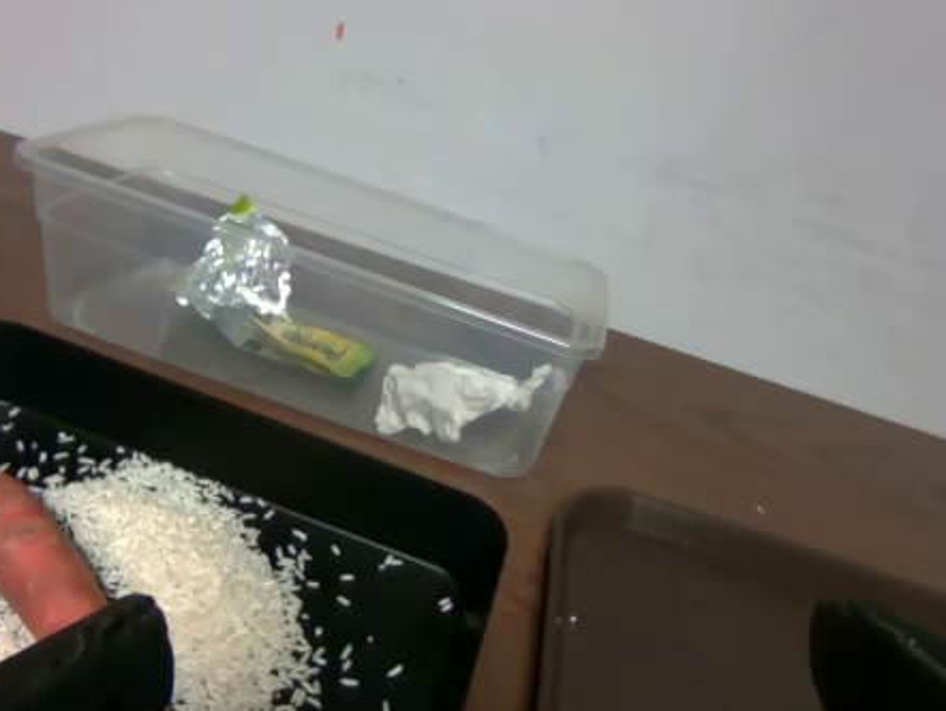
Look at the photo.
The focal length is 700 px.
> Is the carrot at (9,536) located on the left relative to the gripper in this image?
Yes
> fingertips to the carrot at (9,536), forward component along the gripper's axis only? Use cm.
12.7cm
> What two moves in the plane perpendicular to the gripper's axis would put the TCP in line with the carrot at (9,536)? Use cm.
Left: 17.1cm; down: 8.5cm
